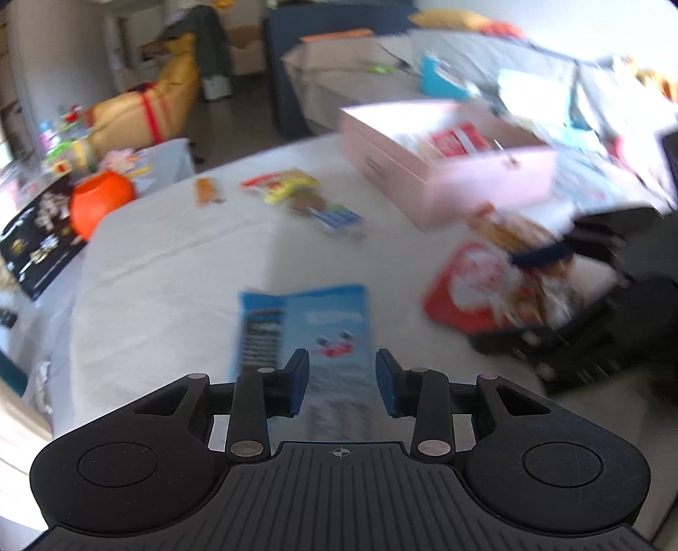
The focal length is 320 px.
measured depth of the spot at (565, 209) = 0.30 m
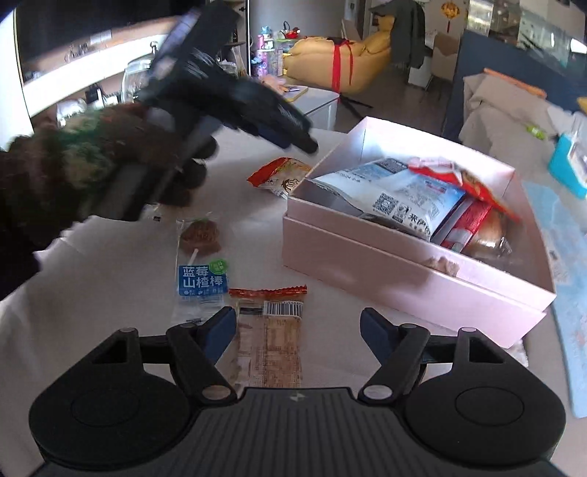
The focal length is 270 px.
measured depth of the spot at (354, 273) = 0.18 m
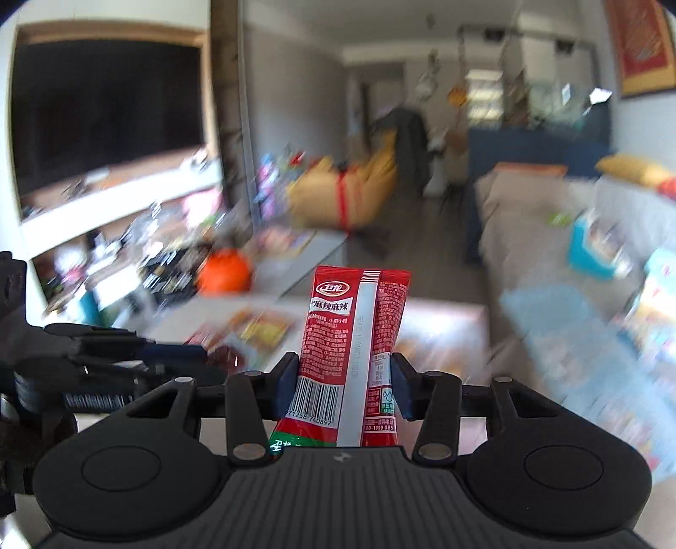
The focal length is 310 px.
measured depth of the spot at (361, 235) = 2.56 m
